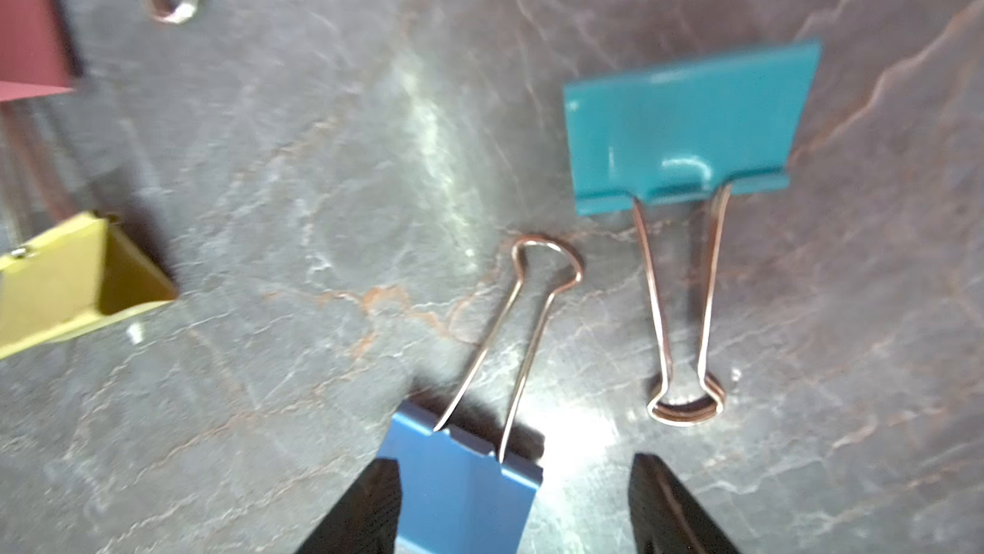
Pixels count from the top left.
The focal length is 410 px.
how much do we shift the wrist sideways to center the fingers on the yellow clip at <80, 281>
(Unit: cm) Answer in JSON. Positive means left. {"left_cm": 13.2}
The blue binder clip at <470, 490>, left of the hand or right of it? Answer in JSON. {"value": "left"}
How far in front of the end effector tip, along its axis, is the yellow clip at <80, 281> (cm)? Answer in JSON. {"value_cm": 4.3}
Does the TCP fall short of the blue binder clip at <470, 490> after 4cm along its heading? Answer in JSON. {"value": false}
